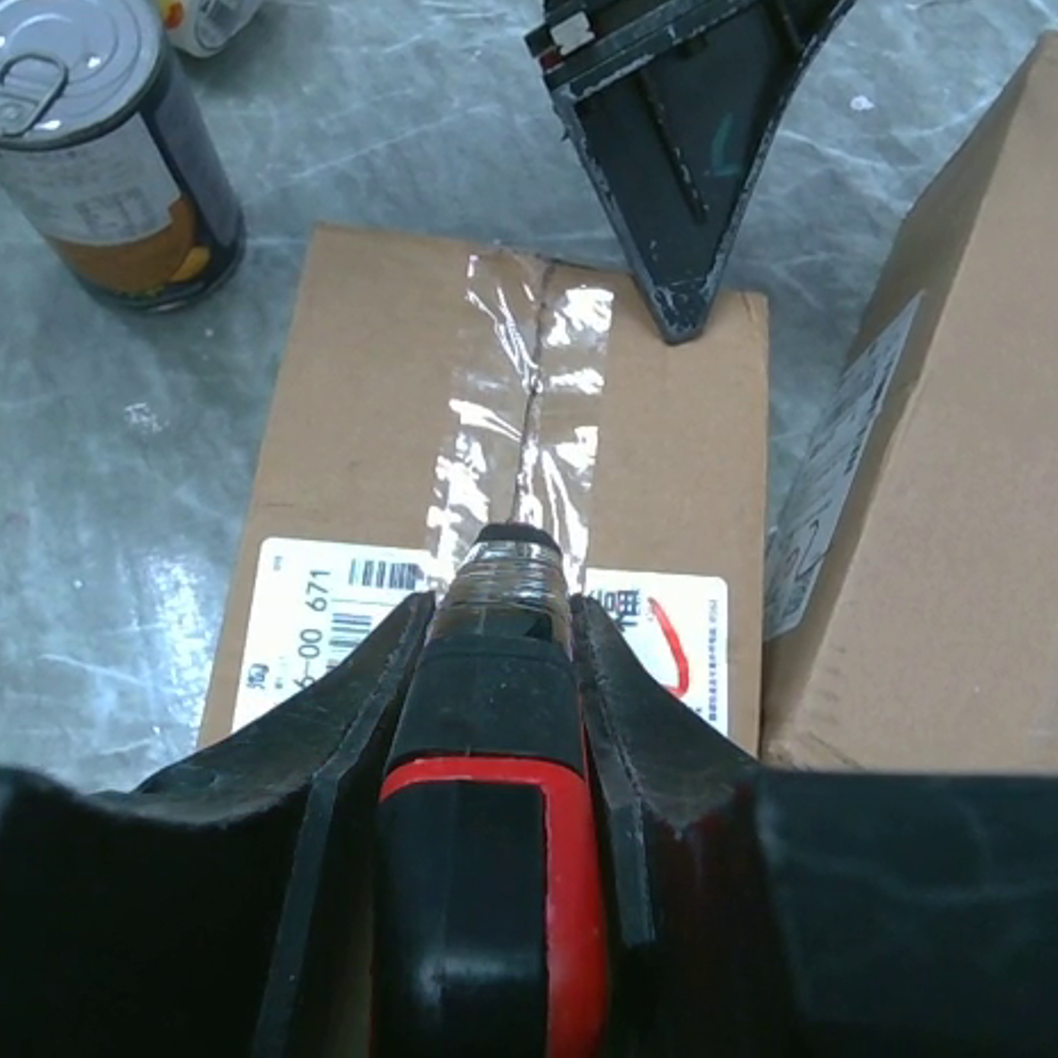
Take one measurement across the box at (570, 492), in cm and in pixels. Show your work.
Real size ≈ 14.6 cm
Edges: (256, 484), (762, 498)
Size in pixels = √((762 − 256)² + (498 − 484)²) = 506 px
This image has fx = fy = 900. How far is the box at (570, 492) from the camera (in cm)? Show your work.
Distance = focal length × real size / size in pixels = 900 × 14.6 / 506 = 26.0 cm
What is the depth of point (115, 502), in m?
0.345
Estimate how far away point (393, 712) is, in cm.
9.8
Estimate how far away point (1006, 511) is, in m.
0.254
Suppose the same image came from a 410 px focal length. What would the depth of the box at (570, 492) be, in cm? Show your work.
Distance = focal length × real size / size in pixels = 410 × 14.6 / 506 = 11.8 cm
